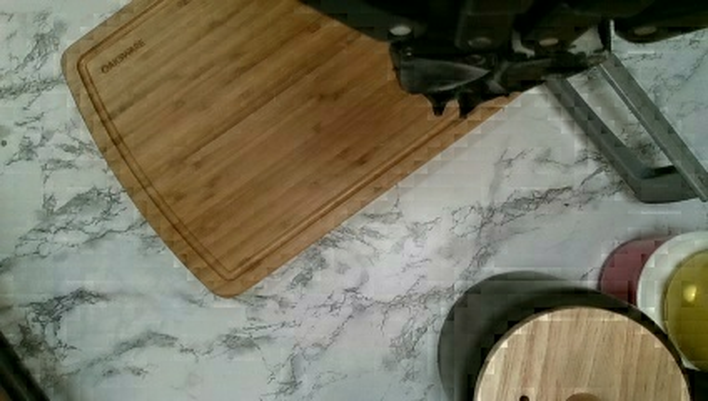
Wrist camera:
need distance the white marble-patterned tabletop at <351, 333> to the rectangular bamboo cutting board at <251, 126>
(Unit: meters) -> 0.222
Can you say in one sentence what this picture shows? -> It shows a wooden cutting board on a white marble-patterned surface, with a round wooden-topped object and some colourful round items at the lower right and part of a dark gripper at the top.
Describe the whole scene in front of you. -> I'm looking down at a white surface with grey marble veining, where a wooden cutting board with a groove around its edge lies at an angle. At the lower right there is a round object with a light wooden top, next to red, white and yellow round items. Part of my dark gripper reaches in from the top, and a grey angular frame is visible at the upper right.
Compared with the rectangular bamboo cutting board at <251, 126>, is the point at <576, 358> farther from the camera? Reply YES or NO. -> NO.
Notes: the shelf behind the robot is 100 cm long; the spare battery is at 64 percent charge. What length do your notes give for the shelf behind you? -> The shelf behind me is given as 100 cm long.
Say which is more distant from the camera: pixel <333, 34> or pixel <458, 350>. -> pixel <333, 34>
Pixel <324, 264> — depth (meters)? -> 0.504
